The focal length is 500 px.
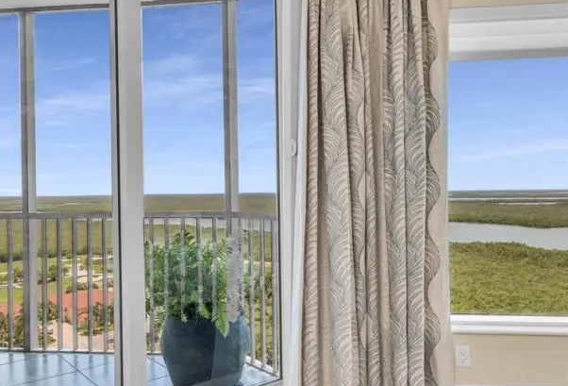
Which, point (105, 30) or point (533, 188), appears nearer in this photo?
point (105, 30)

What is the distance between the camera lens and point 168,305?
2.07 metres

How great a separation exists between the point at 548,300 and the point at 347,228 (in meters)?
1.34

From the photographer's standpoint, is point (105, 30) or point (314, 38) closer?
point (105, 30)

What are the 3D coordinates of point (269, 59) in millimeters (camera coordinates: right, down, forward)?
(-74, -656, 2471)

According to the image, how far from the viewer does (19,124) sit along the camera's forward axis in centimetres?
169

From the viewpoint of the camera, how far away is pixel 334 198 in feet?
7.55

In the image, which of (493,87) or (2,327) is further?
(493,87)

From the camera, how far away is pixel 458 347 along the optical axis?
261 centimetres

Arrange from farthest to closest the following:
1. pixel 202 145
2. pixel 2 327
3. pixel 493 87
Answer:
pixel 493 87 → pixel 202 145 → pixel 2 327

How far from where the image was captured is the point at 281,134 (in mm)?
2486

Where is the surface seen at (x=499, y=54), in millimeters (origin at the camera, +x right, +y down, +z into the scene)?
(1156, -745, 2752)

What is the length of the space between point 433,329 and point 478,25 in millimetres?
1548

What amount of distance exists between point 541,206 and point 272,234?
4.99ft

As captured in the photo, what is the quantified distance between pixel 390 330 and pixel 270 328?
1.91ft

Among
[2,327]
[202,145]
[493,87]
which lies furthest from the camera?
[493,87]

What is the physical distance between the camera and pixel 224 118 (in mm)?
2256

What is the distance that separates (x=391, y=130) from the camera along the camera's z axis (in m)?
2.44

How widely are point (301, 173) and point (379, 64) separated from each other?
66 cm

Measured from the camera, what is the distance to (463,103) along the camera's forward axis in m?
2.82

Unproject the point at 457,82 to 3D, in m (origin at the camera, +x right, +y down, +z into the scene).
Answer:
(0.95, -0.61, 2.81)

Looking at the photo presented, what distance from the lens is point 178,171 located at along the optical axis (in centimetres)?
210

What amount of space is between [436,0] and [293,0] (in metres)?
0.69
